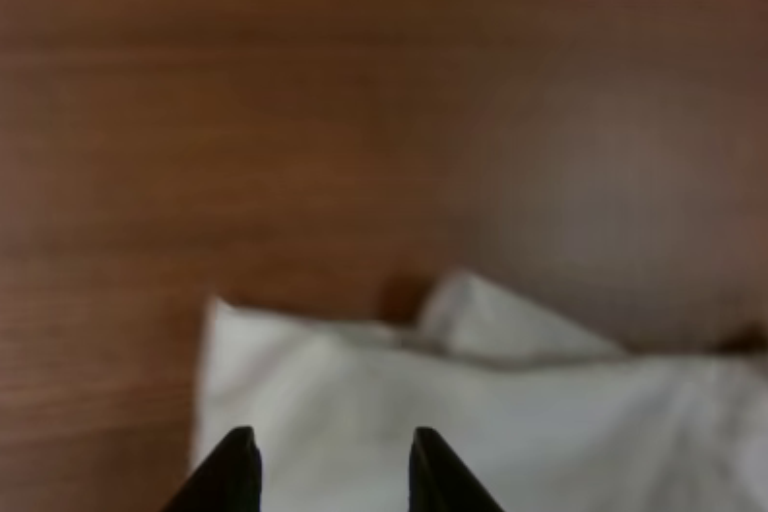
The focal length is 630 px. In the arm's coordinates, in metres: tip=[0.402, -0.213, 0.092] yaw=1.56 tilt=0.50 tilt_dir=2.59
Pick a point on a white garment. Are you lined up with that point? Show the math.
White garment: pixel (673, 466)
Going straight down, the gripper lands at: (246, 335)
Error right in the image ≈ 0.168 m
Error up in the image ≈ -0.059 m
Image right, in the arm's axes = (cos(yaw), sin(yaw)) = (cos(1.56), sin(1.56)) = (0.011, 1.000)
Image up, in the arm's axes = (-sin(yaw), cos(yaw)) = (-1.000, 0.011)
Move = error right × image right + error up × image up = 0.168 × (0.011, 1.000) + (-0.059) × (-1.000, 0.011) = (0.061, 0.167) m
Target = tip + move = (0.402, -0.213) + (0.061, 0.167) = (0.463, -0.046) m
Length of the move = √(0.061² + 0.167²) = 0.178 m
Lined up (within 0.02 m)? 0.178 ≥ 0.02, so no
